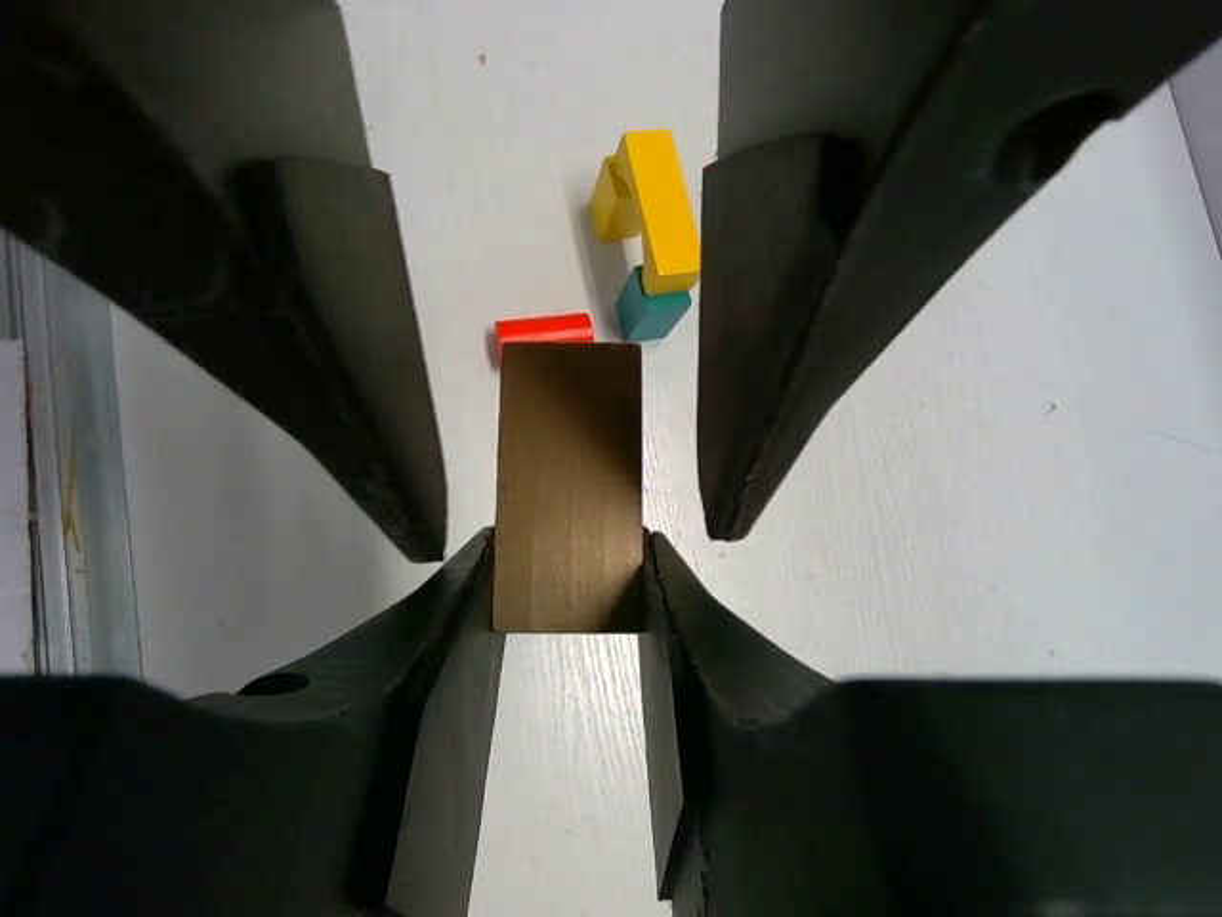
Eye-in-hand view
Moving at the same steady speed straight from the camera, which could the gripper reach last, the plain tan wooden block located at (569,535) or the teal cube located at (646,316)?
The teal cube
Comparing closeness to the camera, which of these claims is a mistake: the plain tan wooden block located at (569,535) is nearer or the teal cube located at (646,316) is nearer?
The teal cube is nearer
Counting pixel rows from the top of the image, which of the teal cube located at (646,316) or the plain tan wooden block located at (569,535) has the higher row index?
The plain tan wooden block
